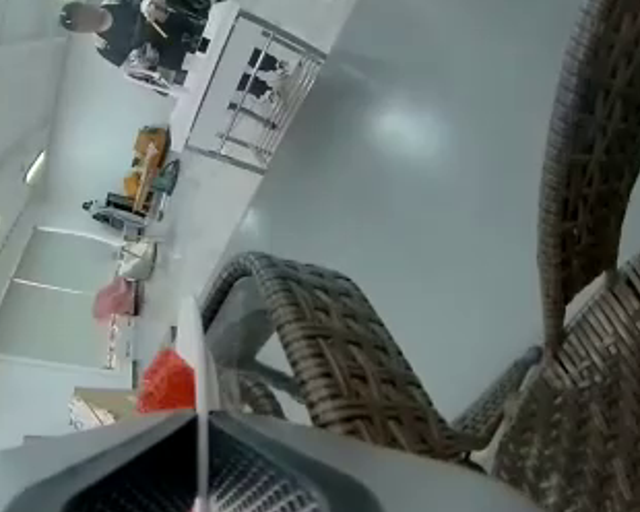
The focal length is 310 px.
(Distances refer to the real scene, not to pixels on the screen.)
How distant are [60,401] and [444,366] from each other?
422.8 centimetres

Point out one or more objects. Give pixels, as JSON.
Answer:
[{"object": "red strawberry", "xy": [164, 382]}]

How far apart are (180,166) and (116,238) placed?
8.116ft

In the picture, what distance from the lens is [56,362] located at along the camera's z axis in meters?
3.069

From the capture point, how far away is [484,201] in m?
0.663

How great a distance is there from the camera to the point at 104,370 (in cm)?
342.1

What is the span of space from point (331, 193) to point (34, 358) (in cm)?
446.5

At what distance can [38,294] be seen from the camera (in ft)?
11.409

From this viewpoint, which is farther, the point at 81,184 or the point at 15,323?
the point at 81,184

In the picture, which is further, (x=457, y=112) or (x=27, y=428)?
(x=27, y=428)

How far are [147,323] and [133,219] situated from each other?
2041 millimetres

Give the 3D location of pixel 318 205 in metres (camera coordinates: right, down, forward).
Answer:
(0.000, -0.174, 1.101)

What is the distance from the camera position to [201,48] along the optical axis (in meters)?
1.068

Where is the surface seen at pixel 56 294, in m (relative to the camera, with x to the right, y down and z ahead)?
(-4.083, 0.646, 3.728)

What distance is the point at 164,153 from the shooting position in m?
4.940

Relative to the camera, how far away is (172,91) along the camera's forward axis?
43.92 inches

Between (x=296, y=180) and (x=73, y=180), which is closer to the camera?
(x=296, y=180)

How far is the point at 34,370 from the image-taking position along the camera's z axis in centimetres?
270.0
